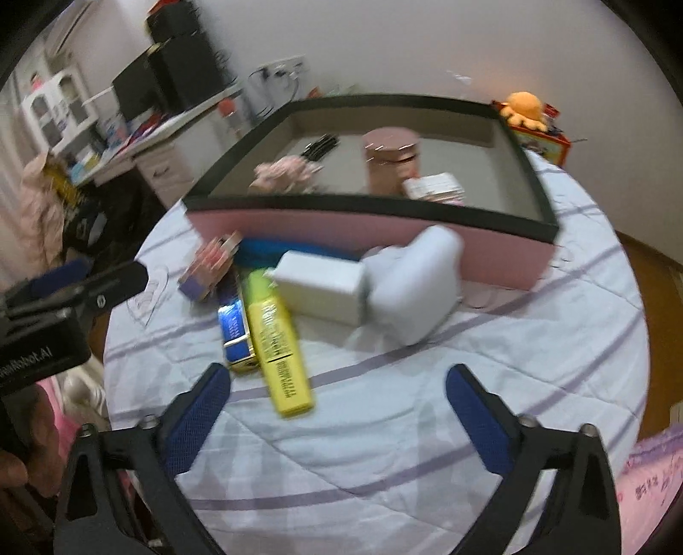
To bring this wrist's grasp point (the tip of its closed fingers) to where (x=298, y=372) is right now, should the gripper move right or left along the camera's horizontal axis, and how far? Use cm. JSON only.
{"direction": "left", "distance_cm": 2.3}

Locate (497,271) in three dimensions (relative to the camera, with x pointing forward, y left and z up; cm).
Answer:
(14.9, -10.5, 1.4)

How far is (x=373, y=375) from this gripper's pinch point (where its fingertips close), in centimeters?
2.5

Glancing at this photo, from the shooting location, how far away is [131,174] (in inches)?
48.96

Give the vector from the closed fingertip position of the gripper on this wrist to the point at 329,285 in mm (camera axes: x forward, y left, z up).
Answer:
(10, 5, 40)

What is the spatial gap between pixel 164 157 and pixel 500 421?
118.0 cm

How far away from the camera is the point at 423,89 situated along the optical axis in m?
0.807

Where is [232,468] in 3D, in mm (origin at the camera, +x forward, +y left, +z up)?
(119, 61, -102)

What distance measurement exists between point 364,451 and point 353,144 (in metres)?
0.316

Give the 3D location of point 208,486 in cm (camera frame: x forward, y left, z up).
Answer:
(11.2, 7.8, -11.7)

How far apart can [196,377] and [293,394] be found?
0.248 feet

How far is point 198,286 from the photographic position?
0.167m

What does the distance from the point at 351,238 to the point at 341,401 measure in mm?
100

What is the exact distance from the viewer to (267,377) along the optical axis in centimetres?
14.3

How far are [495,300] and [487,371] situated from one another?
50 millimetres

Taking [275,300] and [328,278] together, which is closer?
[328,278]

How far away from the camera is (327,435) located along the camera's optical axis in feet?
0.415

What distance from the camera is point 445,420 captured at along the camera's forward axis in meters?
0.119

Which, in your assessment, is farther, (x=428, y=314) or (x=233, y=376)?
(x=233, y=376)

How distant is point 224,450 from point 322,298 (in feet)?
0.360

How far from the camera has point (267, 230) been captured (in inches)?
7.32

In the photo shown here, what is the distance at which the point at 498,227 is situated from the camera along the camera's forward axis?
124mm

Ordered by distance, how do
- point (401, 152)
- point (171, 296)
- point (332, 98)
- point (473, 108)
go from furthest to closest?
point (332, 98), point (473, 108), point (171, 296), point (401, 152)

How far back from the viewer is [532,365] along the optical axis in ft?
0.401

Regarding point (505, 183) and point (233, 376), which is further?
point (505, 183)

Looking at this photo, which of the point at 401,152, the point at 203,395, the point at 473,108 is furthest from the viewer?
the point at 473,108

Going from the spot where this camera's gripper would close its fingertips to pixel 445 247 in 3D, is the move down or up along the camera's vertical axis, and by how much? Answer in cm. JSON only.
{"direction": "up", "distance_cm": 5.9}
